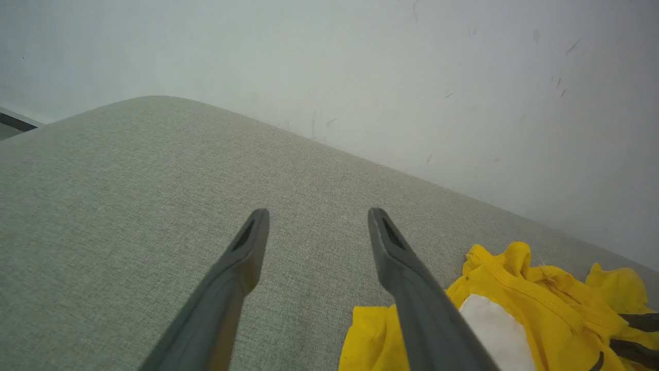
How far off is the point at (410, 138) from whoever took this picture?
54.4 cm
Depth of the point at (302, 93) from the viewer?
54.5 cm
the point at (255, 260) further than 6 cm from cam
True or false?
true
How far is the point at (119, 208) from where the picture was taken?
20.8 cm
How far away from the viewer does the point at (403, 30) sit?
44.7 cm
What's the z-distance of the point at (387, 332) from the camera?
16.7 cm
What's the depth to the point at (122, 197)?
21.8 cm
